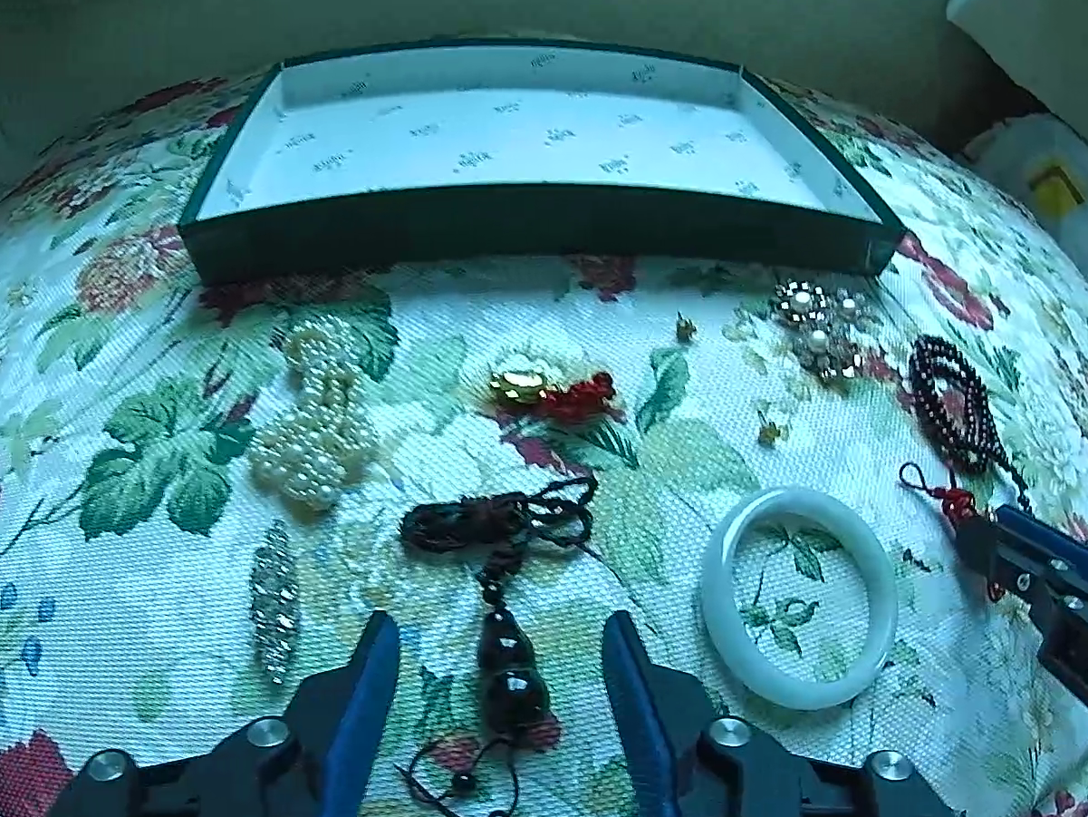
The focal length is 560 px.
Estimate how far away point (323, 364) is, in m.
0.166
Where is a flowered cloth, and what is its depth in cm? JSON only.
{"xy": [26, 519], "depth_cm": 15.1}
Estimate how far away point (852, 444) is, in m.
0.179
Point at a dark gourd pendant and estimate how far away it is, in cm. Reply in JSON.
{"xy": [514, 690], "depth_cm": 12.3}
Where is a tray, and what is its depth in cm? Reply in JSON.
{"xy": [484, 146], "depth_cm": 26.0}
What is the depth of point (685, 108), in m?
0.309
